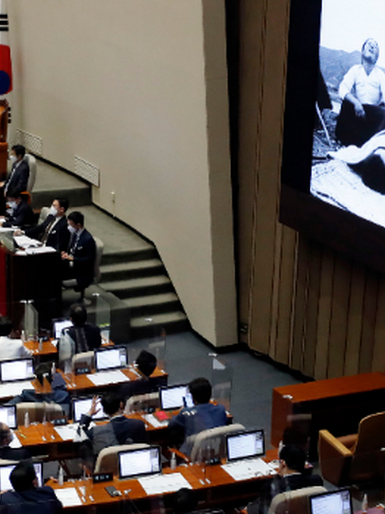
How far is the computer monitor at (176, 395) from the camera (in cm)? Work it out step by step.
Edge pixels: (159, 398), (191, 394)
True size ≈ 24.1 cm
Apparent size = sqrt((191 - 159)^2 + (398 - 394)^2) = 32 px
Focal length ≈ 1140 px
Depth = focal length * true size / apparent size = 1140 * 24.1 / 32 = 858.6 cm
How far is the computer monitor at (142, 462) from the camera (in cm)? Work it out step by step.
Edge pixels: (118, 464), (159, 459)
True size ≈ 27.5 cm
Apparent size = sqrt((159 - 118)^2 + (464 - 459)^2) = 41 px
Depth = focal length * true size / apparent size = 1140 * 27.5 / 41 = 764.6 cm
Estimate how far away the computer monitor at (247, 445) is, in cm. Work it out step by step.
Edge pixels: (226, 448), (264, 441)
True size ≈ 26.9 cm
Apparent size = sqrt((264 - 226)^2 + (448 - 441)^2) = 39 px
Depth = focal length * true size / apparent size = 1140 * 26.9 / 39 = 786.3 cm
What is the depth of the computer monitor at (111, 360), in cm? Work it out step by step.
Edge pixels: (95, 358), (127, 358)
True size ≈ 26.4 cm
Apparent size = 127 - 95 = 32 px
Depth = focal length * true size / apparent size = 1140 * 26.4 / 32 = 940.5 cm
